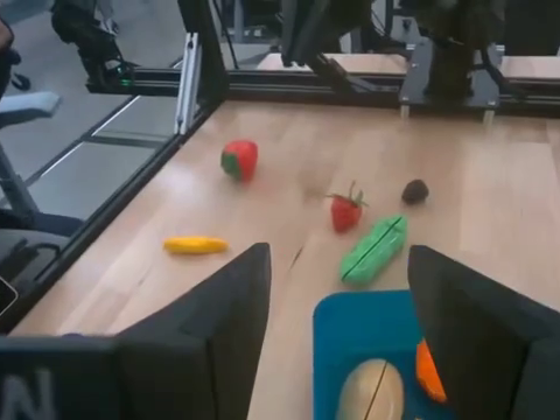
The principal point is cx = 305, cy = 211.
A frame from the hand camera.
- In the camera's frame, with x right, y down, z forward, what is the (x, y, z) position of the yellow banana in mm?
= (-119, 35, 383)
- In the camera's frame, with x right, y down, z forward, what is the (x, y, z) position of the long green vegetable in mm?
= (66, 32, 331)
